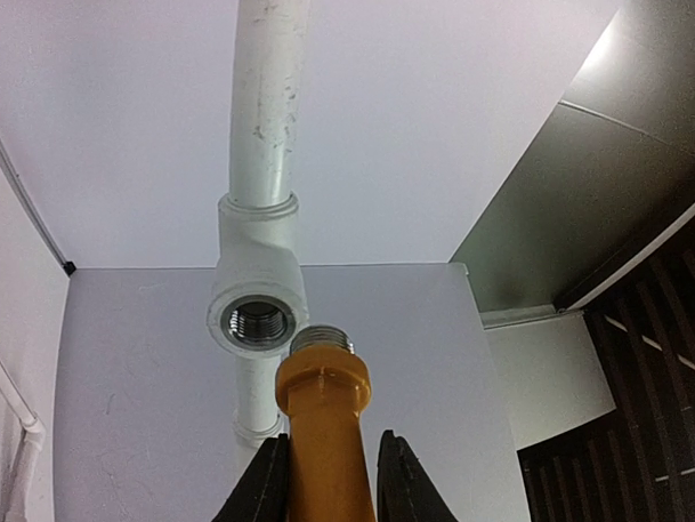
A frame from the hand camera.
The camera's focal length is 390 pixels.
Estimate how far from the lens point (425, 171) is.
69.6 cm.
distance camera point (349, 330)
The camera is 83.8 cm from point (349, 330).
Along the viewing direction, how far away is point (452, 308)?
Point (452, 308) sits about 93.0 cm away.
Quick check: how far is point (349, 330) from point (452, 308)?
Roughly 27.1 cm.
In terms of distance to the camera, which is greater: point (401, 201) or point (347, 62)?
Point (401, 201), it's more distant.
From where this photo was taken, how far away is point (579, 265)?
134.8 cm or so.
What is the direct line distance between point (347, 62) and point (401, 201)?
Around 33.9 cm, point to point.
